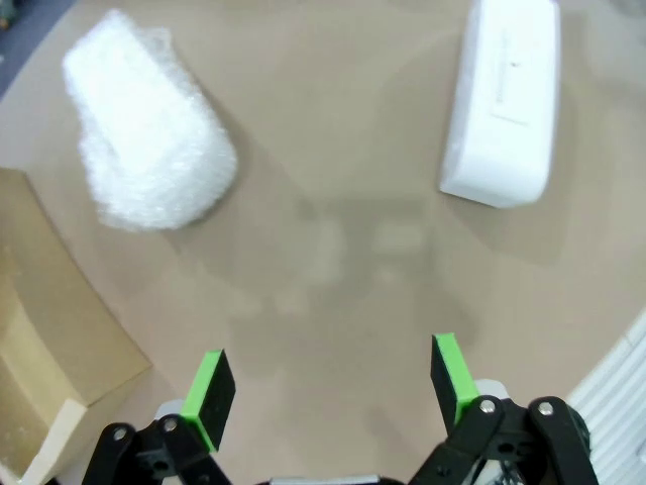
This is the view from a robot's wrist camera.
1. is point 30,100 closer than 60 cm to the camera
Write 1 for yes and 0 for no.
1
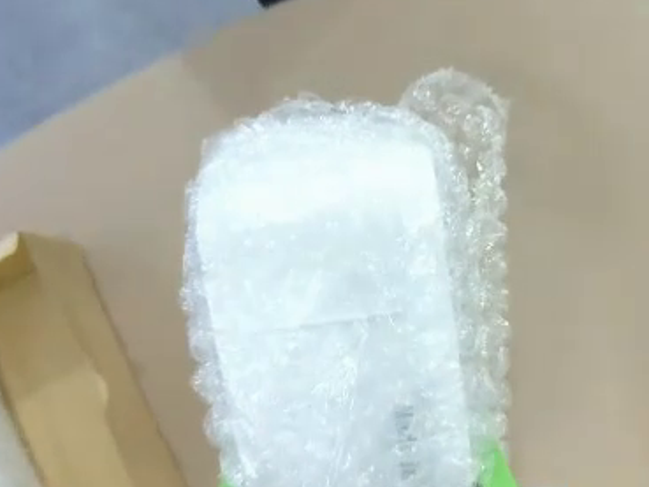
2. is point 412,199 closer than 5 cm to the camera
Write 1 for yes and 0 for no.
0
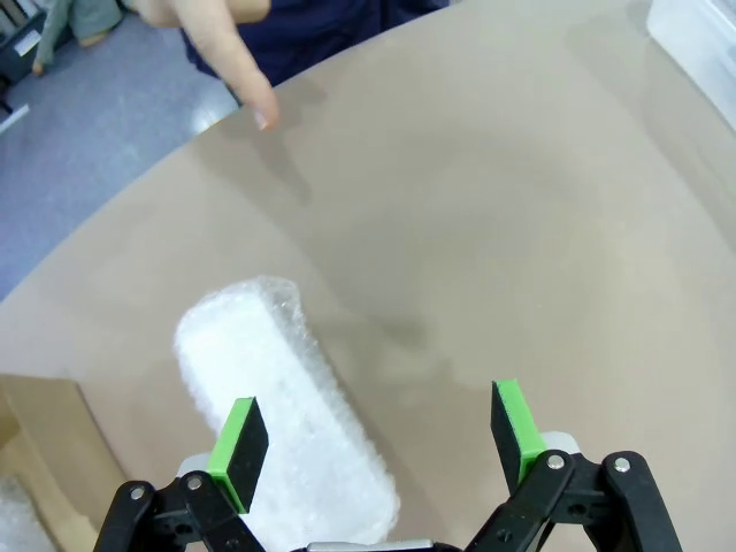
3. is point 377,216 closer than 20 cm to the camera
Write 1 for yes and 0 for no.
0
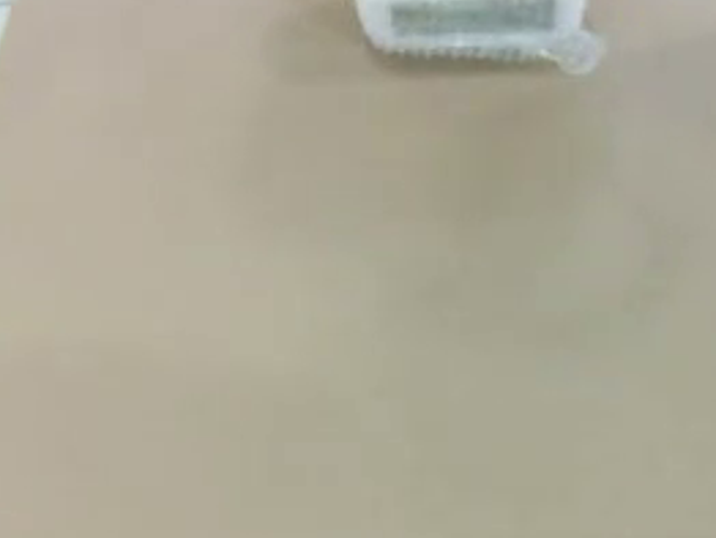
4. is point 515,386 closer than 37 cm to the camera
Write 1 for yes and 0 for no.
0
